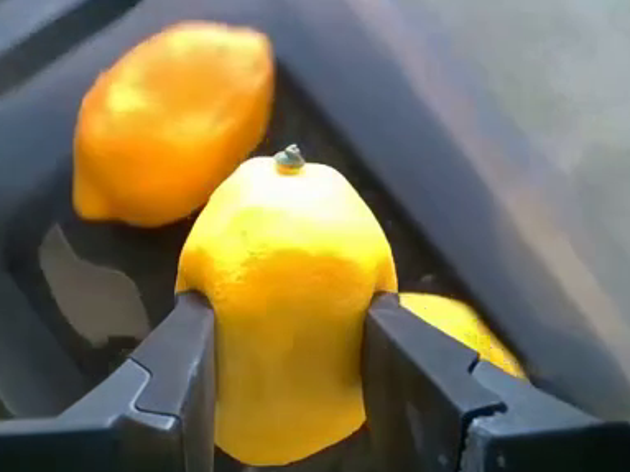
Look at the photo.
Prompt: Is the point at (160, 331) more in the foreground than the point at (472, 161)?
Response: Yep

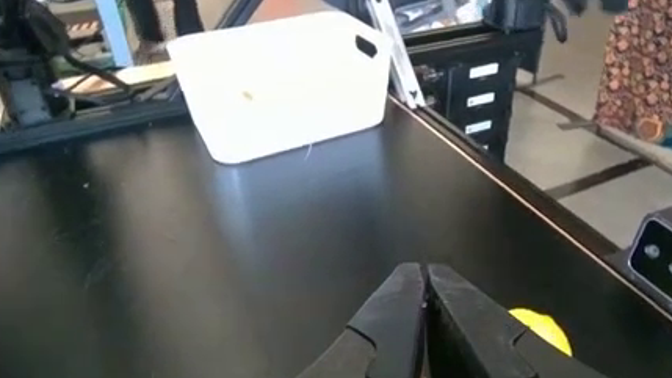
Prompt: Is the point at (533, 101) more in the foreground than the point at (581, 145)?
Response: Nope

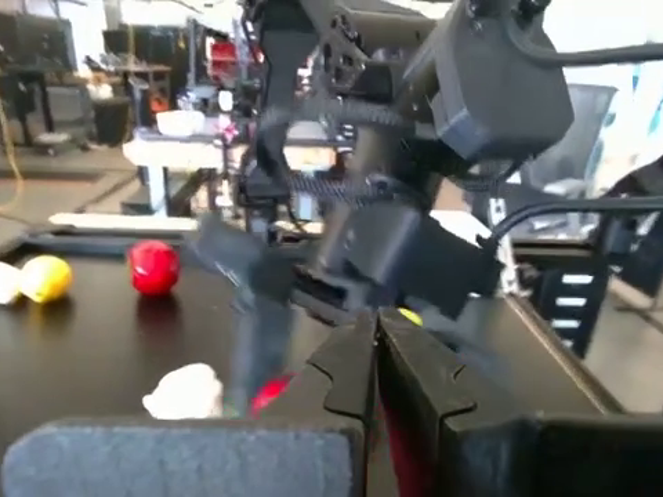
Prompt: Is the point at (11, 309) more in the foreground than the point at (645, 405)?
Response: Yep

